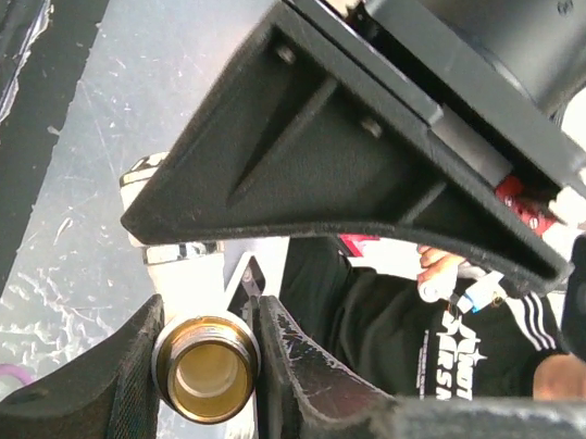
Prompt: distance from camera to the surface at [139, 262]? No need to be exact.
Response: 43 cm

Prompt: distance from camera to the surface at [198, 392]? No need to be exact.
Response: 8 cm

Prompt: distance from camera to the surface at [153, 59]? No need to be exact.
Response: 45 cm

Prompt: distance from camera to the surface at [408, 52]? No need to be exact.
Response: 12 cm

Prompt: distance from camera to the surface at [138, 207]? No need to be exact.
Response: 14 cm

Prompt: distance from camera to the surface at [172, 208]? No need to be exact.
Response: 14 cm

